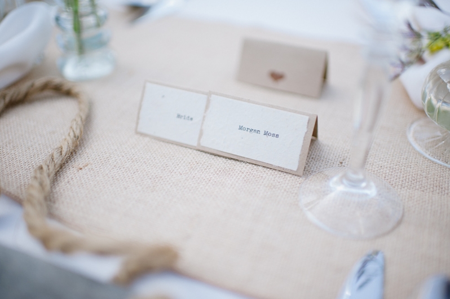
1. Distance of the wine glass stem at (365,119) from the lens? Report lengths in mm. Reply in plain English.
233 mm or so.
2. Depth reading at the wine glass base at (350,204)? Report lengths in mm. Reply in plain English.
I'd say 262 mm.
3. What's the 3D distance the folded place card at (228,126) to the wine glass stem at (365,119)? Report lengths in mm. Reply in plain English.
That's roughly 94 mm.
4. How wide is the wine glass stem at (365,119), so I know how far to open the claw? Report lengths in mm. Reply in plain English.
Probably around 11 mm.
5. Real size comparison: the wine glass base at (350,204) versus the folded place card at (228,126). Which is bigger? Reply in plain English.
The folded place card, by longest dimension.
